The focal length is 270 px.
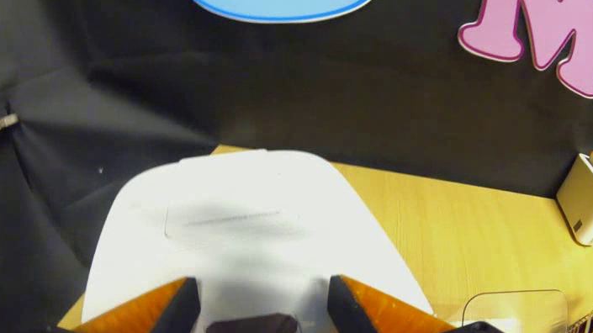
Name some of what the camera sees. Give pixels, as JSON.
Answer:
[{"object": "white rice cooker", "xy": [246, 235]}, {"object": "toaster", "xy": [590, 199]}, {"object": "dark oval button", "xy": [252, 331]}]

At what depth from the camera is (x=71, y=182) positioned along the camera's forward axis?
1.685 feet

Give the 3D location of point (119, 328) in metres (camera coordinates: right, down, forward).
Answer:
(-0.072, 0.079, 0.075)

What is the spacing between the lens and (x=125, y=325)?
0.08 metres

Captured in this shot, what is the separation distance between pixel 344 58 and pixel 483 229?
46.2 cm

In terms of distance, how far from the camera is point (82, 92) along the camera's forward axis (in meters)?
0.43

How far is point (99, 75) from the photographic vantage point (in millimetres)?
418

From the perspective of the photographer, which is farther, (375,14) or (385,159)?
(385,159)

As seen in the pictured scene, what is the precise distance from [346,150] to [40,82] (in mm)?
697

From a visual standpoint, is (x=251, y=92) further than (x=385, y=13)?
Yes

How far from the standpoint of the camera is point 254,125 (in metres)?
0.50

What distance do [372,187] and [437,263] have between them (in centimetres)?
22.2

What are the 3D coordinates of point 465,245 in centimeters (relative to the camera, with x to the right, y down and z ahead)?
(32.5, 16.3, 41.6)

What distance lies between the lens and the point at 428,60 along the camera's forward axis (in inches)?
13.14

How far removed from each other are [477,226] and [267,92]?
20.02 inches

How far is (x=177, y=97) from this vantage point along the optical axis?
0.47 metres

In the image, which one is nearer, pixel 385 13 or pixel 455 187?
pixel 385 13

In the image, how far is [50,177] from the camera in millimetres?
465
